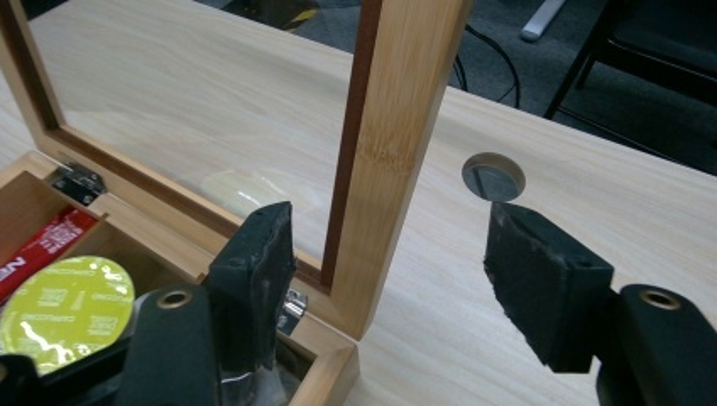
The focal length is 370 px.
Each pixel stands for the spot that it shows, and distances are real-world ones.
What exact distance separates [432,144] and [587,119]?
1130mm

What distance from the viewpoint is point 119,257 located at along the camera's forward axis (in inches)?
8.30

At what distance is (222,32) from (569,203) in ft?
1.29

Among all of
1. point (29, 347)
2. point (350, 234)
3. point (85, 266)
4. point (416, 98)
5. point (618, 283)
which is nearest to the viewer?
point (416, 98)

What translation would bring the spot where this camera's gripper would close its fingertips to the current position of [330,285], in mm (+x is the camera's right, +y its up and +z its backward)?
(-20, -27, -39)

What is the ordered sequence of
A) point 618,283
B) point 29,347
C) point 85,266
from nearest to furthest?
1. point 29,347
2. point 85,266
3. point 618,283

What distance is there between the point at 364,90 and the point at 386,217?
40 mm

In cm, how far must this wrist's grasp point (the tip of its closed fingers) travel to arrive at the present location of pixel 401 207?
0.7

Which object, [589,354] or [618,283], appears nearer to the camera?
[589,354]

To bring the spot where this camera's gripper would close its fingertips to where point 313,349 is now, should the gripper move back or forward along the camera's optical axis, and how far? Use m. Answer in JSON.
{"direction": "forward", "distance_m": 0.044}

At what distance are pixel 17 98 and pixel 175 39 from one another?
0.793ft

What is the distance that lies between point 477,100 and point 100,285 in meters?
0.32

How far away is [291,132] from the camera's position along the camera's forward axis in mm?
327

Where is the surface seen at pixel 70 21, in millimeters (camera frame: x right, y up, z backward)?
(-341, 215, -432)

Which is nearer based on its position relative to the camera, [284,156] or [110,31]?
[284,156]

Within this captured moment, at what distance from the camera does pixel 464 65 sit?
135.7cm

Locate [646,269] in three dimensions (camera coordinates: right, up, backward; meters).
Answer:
(0.199, -0.046, -0.251)

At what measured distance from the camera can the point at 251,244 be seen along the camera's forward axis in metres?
0.08

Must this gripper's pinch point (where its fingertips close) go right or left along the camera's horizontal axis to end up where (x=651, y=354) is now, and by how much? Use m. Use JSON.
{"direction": "right", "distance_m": 0.034}

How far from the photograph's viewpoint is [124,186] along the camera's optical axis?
0.635 ft

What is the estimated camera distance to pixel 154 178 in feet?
0.61

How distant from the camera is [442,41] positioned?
0.08 metres

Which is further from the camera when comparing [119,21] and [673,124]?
[673,124]

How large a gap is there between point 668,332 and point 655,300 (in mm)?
10

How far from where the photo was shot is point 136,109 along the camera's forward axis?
34.7 centimetres

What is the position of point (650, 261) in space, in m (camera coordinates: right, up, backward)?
(0.204, -0.041, -0.254)

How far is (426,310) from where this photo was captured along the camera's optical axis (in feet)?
0.78
